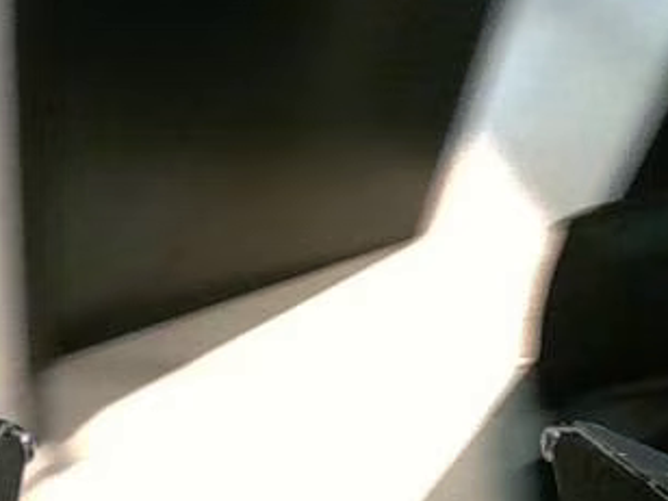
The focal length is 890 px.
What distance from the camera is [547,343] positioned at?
3.687ft

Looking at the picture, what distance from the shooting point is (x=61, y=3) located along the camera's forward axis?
3.010ft

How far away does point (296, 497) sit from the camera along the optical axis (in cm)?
114.3

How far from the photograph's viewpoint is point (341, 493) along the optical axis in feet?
3.810
